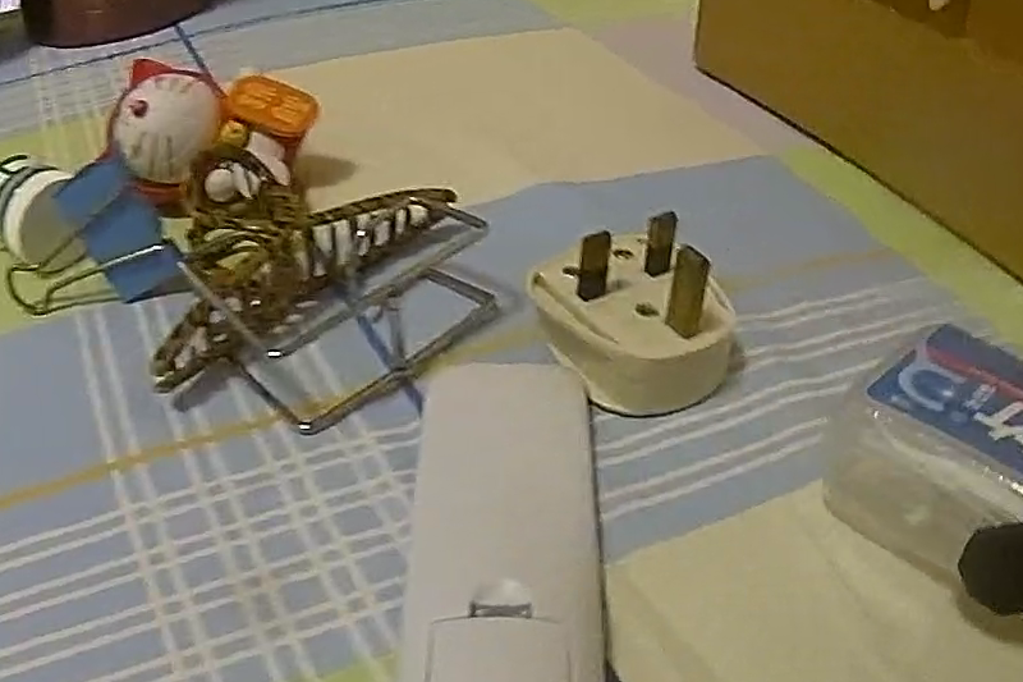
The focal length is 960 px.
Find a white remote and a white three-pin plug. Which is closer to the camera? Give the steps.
White remote: at (498, 591), depth ≈ 18.1 cm
White three-pin plug: at (638, 335), depth ≈ 22.7 cm
Compare the depths: 18.1 < 22.7
Answer: white remote
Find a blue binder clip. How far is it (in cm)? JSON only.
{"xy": [114, 246], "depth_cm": 25.3}
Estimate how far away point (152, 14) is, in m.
0.42
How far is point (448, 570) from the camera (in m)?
0.18
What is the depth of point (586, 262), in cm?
22.8
